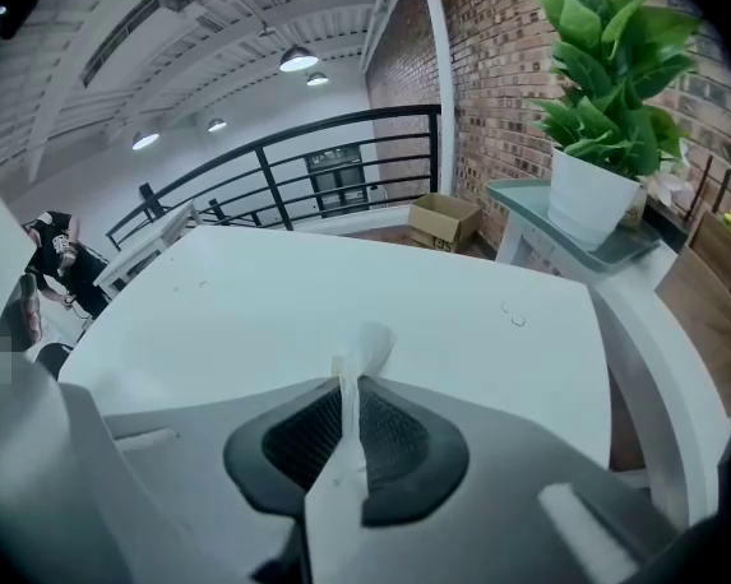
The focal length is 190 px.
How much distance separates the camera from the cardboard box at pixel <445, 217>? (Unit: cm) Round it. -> 108
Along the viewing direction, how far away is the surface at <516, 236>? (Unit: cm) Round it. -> 30
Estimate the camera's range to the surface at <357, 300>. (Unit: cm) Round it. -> 16
